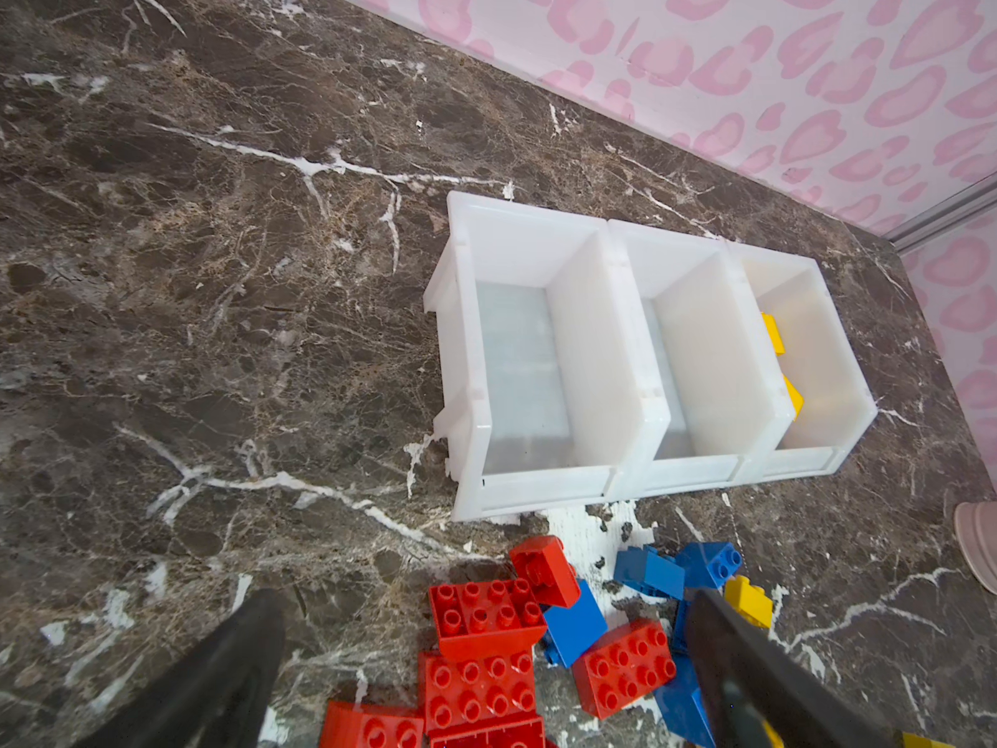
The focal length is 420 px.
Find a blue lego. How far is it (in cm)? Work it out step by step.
Location: (577, 624)
Endpoints: (544, 652), (596, 602)
Size in the image = √((596 − 544)² + (652 − 602)²) = 72 px
Actual size ≈ 4.3 cm
Depth = focal length × actual size ÷ size in the image = 420 × 4.3 ÷ 72 = 25.1 cm
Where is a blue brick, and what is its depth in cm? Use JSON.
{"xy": [710, 562], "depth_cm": 28.7}
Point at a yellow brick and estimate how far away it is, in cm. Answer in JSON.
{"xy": [748, 598], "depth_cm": 31.5}
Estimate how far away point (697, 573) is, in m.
0.29
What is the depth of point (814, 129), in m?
0.54
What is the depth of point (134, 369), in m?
0.23
